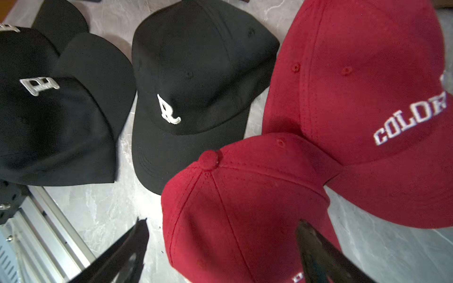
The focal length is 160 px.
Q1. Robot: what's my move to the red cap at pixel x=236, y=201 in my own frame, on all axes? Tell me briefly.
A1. The fingertips need to go 0.010 metres to the right, 0.001 metres up and 0.018 metres forward.

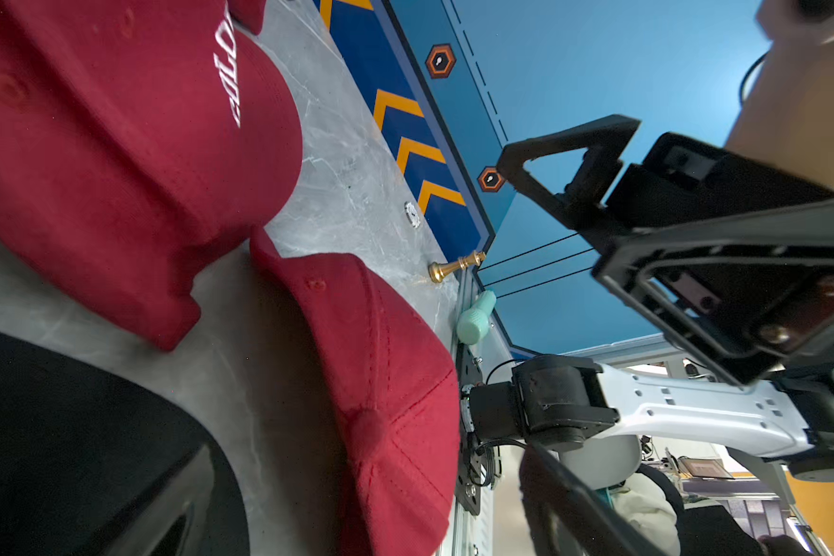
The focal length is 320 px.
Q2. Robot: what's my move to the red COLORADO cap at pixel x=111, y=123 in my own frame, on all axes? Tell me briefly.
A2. The fingertips need to go 0.072 metres to the left, 0.084 metres up and 0.036 metres forward.

